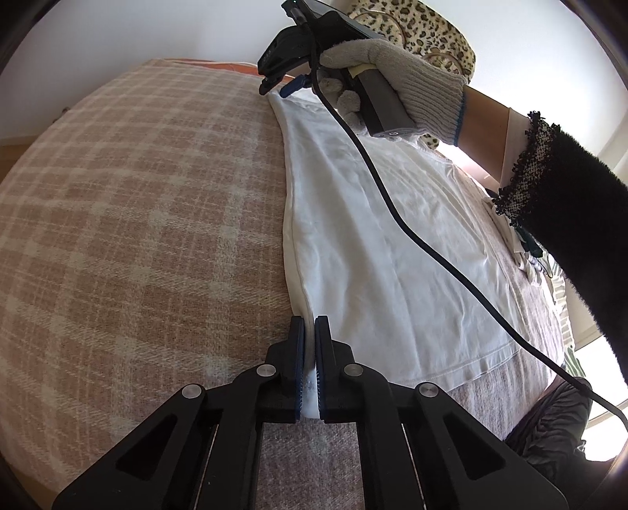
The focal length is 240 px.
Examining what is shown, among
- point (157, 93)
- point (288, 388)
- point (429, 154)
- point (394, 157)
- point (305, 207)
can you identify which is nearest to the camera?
point (288, 388)

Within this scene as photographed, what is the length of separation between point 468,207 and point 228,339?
41.8 cm

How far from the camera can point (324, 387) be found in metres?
0.071

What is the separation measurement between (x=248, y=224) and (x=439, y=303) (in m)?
0.161

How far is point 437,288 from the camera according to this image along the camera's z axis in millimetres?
186

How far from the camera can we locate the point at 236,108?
226 mm

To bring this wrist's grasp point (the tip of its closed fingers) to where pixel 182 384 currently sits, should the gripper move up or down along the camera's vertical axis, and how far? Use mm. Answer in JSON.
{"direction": "down", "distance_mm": 20}

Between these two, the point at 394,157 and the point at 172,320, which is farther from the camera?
the point at 394,157

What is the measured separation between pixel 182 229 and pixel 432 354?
0.182 metres

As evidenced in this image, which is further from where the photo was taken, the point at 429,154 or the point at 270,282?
the point at 429,154

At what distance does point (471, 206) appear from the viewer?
1.233ft

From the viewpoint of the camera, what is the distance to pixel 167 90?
0.205 metres

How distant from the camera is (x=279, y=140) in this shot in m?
0.216

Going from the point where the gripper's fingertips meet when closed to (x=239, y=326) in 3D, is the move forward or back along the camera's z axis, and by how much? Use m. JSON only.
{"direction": "back", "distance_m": 0.020}

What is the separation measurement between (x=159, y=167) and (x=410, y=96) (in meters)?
0.188

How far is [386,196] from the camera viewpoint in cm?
22.7

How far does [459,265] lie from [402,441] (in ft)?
0.763

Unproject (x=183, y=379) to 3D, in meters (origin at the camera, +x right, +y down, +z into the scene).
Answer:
(-0.055, 0.053, 0.086)

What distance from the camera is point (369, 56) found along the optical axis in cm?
13.0

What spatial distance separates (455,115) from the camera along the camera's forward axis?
125 millimetres

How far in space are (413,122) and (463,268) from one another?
0.542 feet

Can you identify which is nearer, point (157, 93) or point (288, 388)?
point (288, 388)

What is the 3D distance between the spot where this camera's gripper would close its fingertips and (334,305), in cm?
1.7

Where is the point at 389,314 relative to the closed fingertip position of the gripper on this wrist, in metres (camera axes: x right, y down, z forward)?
(0.052, 0.001, 0.017)

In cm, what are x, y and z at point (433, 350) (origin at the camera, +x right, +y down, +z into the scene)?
(8.9, 6.5, 14.7)

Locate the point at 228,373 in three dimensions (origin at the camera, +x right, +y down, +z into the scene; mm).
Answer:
(-37, 52, 96)

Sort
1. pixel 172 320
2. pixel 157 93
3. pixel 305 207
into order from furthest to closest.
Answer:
pixel 157 93 > pixel 305 207 > pixel 172 320
